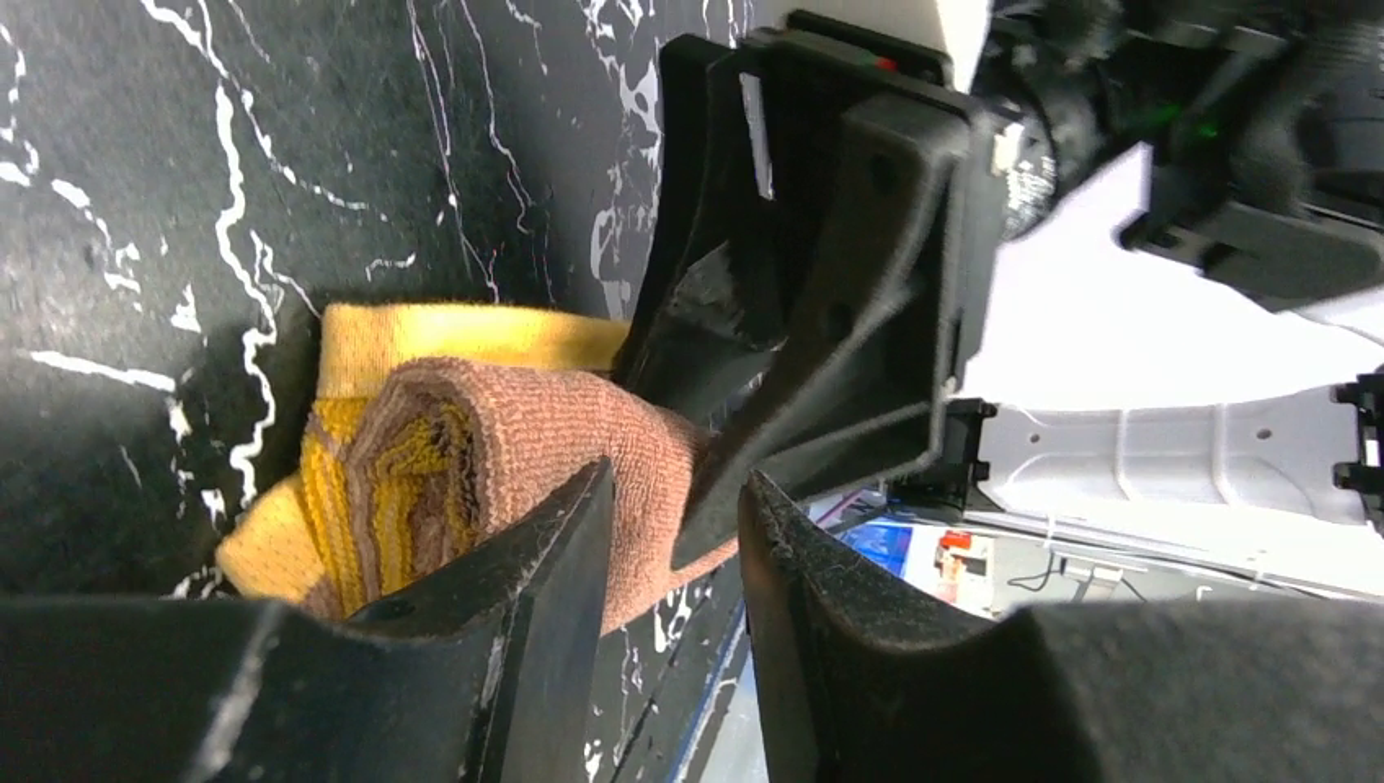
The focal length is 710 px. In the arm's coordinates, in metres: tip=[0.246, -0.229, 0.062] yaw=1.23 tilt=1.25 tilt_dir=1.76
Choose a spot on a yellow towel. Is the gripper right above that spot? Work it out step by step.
Yellow towel: pixel (271, 561)
Where the gripper would land: (631, 480)
Gap right in the image ≈ -0.058 m
Gap up in the image ≈ 0.007 m, after correcting for the viewing angle (in raw pixels, the point is below the landing spot)
Image right, in the arm's axes = (cos(yaw), sin(yaw)) = (cos(1.23), sin(1.23)) = (0.334, 0.942)
Image up, in the arm's axes = (-sin(yaw), cos(yaw)) = (-0.942, 0.334)
Move = gap right * image right + gap up * image up = -0.058 * (0.334, 0.942) + 0.007 * (-0.942, 0.334) = (-0.026, -0.052) m
Goal = tip + move = (0.246, -0.229) + (-0.026, -0.052) = (0.220, -0.281) m
Distance to move = sqrt((-0.026)^2 + (-0.052)^2) = 0.058 m
Lined up (within 0.02 m)? 0.058 >= 0.02, so no
